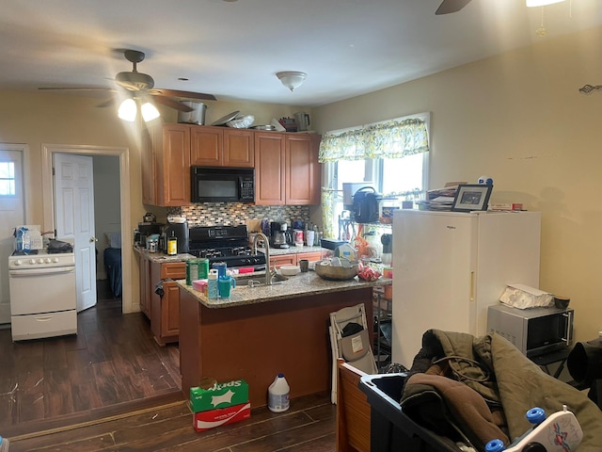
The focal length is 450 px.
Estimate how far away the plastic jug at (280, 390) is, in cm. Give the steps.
Edges: (279, 373), (279, 413)
Physical size ≈ 27.4 cm
Size in the image = 413 - 373 = 40 px
Distance from the camera = focal length * physical size / size in the image = 450 * 27.4 / 40 = 308.2 cm
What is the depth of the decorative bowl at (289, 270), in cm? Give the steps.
Edges: (279, 271), (300, 270)
Physical size ≈ 16.9 cm
Size in the image = sqrt((300 - 279)^2 + (271 - 270)^2) = 21 px
Distance from the camera = focal length * physical size / size in the image = 450 * 16.9 / 21 = 362.1 cm
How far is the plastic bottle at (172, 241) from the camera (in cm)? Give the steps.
Edges: (172, 230), (172, 255)
Physical size ≈ 25.9 cm
Size in the image = 255 - 230 = 25 px
Distance from the camera = focal length * physical size / size in the image = 450 * 25.9 / 25 = 466.2 cm
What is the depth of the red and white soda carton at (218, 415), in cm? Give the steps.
Edges: (193, 423), (251, 411)
Physical size ≈ 38.3 cm
Size in the image = sqrt((251 - 193)^2 + (423 - 411)^2) = 59 px
Distance from the camera = focal length * physical size / size in the image = 450 * 38.3 / 59 = 292.1 cm
